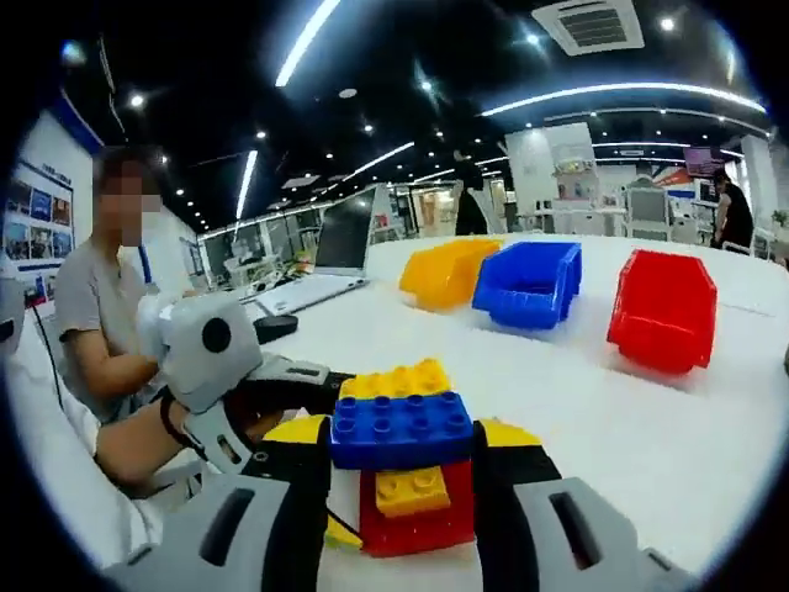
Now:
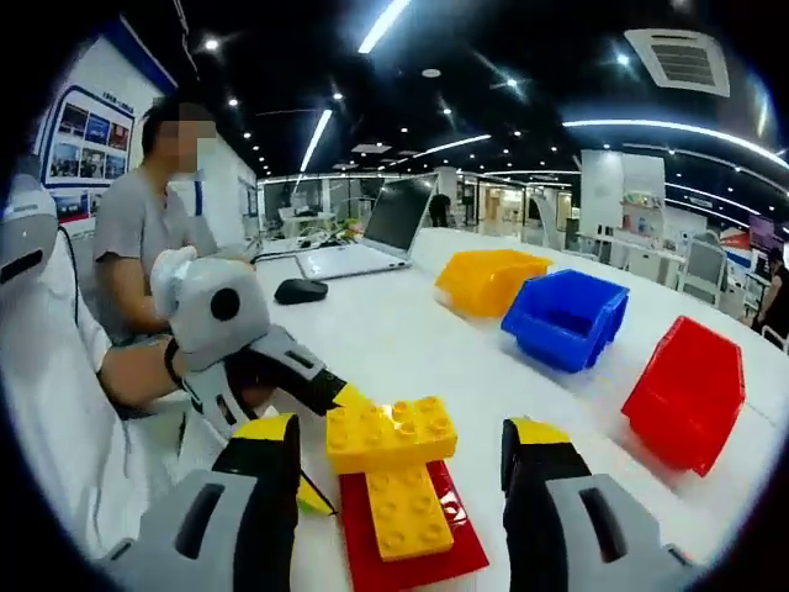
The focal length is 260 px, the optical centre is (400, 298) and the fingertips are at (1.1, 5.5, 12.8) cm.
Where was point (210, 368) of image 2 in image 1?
[210, 409]
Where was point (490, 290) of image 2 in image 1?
[452, 279]
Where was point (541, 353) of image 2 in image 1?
[516, 319]
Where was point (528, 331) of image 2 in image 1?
[498, 303]
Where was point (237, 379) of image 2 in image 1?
[237, 420]
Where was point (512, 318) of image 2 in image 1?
[480, 296]
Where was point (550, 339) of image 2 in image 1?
[521, 305]
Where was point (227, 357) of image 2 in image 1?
[225, 395]
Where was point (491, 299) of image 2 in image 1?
[455, 286]
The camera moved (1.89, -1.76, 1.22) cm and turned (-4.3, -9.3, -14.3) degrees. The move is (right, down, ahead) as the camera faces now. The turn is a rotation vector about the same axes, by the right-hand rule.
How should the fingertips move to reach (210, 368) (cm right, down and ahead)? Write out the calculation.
In image 1: (210, 409)
Lens distortion: large, but it mostly cancels out here
Without the rotation = (210, 409) rotated by (4.3, 9.3, 14.3) degrees = (255, 338)
Shift in x = 255 - 210 = 45 px
Pixels from centre = 255 - 400 = -145 px
Depth = (focal length · move right - pixels from centre · move ahead) / shift = (260 · 1.89 - (-145) · 1.22) / 45 = (491.4 - (-176.9)) / 45 = 668.3 / 45 = 14.9 cm
Right of the camera ≈ -14.0 cm
Down from the camera ≈ 5.1 cm
Offset = (right, down, depth) - fingertips = (-14.0, 5.1, 14.9) - (1.1, 5.5, 12.8) = (-15.1, -0.4, 2.1) cm
Would closing now pinch that exact spot? no
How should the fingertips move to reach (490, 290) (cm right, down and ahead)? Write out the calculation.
In image 1: (452, 279)
Lens distortion: too large to triangulate
Depth by eye ≈ 35.4 cm
Right of the camera ≈ 12.8 cm
Down from the camera ≈ -1.1 cm
Offset = (right, down, depth) - fingertips = (12.8, -1.1, 35.4) - (1.1, 5.5, 12.8) = (11.7, -6.6, 22.6) cm
Would closing now pinch that exact spot? no
